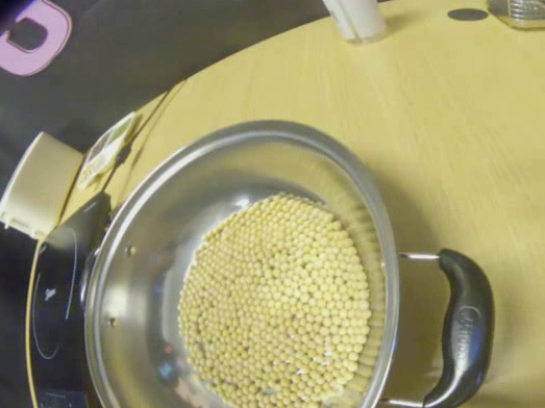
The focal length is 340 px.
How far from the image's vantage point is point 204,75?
0.550 metres

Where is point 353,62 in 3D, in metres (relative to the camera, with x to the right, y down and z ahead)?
(0.074, -0.187, 0.349)

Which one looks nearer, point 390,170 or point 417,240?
point 417,240

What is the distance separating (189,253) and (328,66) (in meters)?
0.275

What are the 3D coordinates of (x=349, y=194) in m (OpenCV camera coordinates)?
(0.045, -0.007, 0.195)

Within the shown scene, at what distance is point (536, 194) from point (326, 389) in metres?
0.205

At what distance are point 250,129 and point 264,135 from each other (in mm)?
15

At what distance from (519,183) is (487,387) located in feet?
0.509

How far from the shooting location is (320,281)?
0.219 meters

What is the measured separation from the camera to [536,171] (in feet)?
0.584

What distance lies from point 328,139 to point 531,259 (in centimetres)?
14.9

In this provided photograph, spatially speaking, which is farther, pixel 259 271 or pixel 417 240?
pixel 259 271

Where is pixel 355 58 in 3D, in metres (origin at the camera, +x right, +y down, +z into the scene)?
(0.077, -0.196, 0.353)

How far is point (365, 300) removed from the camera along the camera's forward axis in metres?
0.195

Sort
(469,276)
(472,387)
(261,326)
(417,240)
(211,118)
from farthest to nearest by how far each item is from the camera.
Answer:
(211,118), (261,326), (417,240), (469,276), (472,387)

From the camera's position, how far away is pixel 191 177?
0.911ft

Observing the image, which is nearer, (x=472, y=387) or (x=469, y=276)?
(x=472, y=387)

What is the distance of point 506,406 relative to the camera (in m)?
0.115

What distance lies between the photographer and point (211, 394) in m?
0.224

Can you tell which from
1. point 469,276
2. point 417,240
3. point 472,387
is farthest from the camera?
point 417,240

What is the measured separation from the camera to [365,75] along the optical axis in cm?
32.4

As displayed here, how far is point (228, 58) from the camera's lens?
0.544 m

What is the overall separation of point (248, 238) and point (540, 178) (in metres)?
0.225
